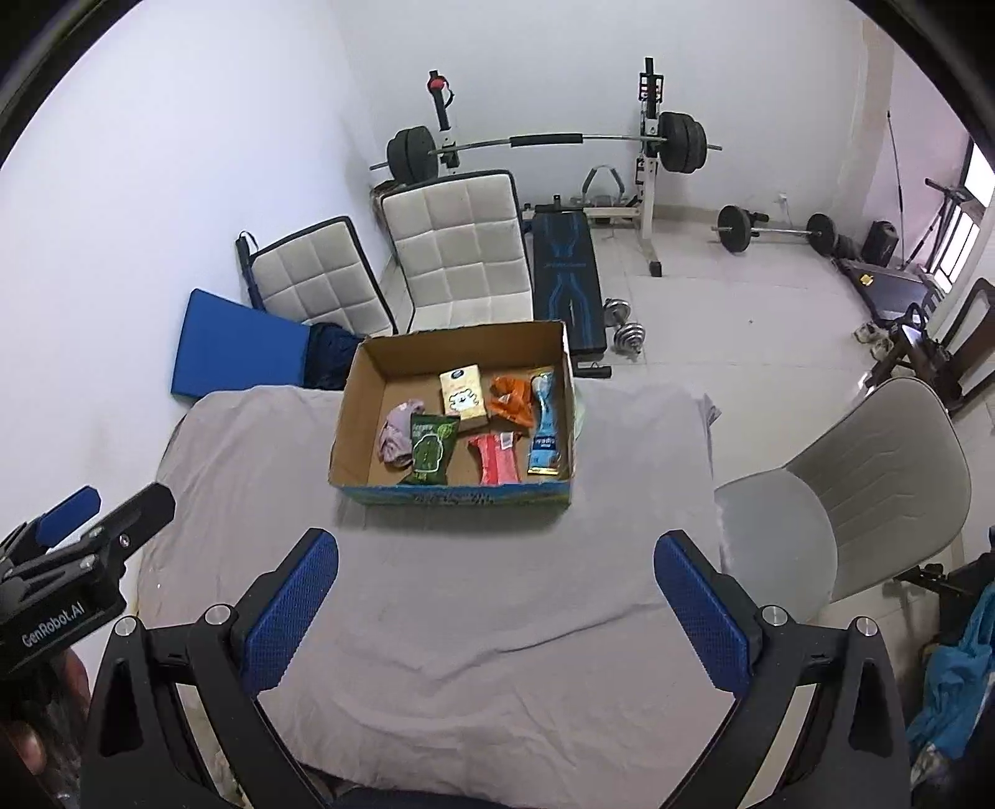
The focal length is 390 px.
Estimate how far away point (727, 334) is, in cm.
149.4
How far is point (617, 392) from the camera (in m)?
0.609
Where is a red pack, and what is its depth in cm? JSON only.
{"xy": [498, 459], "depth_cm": 54.8}
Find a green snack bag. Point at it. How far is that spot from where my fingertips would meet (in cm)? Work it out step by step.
Where the fingertips would meet: at (499, 528), depth ≈ 12.9 cm
Green snack bag: at (430, 450), depth ≈ 55.7 cm
Ahead = object depth − fingertip depth = 55.7 − 12.9 = 42.8 cm
Right of the fingertips ≈ -9.7 cm
Down from the fingertips ≈ 0.3 cm
Total distance = √(ahead² + right² + down²) = √(42.8² + (-9.7)² + 0.3²) = 43.9 cm
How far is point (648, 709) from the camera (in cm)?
36.9
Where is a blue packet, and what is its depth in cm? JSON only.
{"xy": [543, 430], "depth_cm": 56.8}
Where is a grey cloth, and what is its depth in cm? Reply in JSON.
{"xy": [473, 598], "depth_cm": 48.9}
